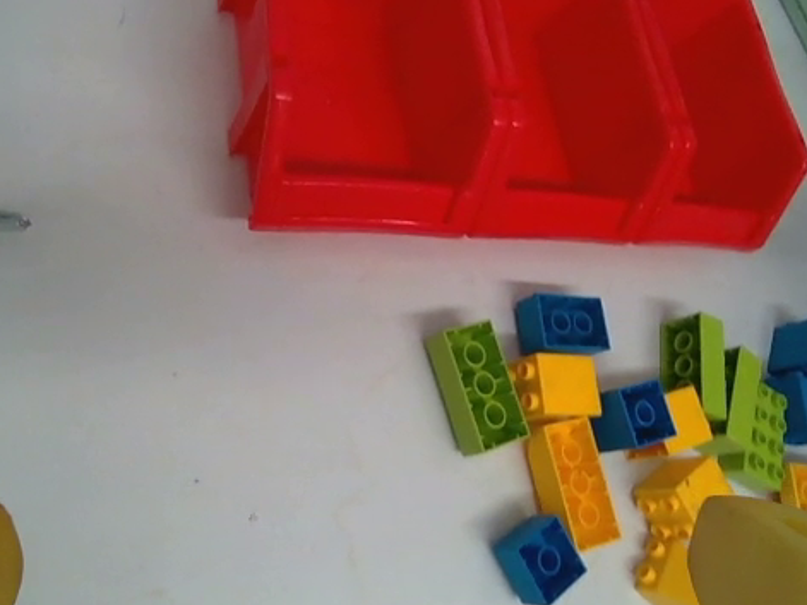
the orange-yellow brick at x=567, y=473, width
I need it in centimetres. approx. 3.8 centimetres
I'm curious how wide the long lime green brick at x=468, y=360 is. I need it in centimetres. approx. 3.7 centimetres
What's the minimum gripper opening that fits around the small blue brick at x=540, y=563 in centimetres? approx. 3.8 centimetres
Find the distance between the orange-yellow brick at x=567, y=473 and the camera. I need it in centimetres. approx. 35.1 centimetres
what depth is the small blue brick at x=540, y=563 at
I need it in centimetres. approx. 32.6 centimetres
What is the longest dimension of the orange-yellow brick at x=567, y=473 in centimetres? approx. 6.4 centimetres
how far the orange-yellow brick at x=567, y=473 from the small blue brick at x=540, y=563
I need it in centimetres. approx. 4.9 centimetres
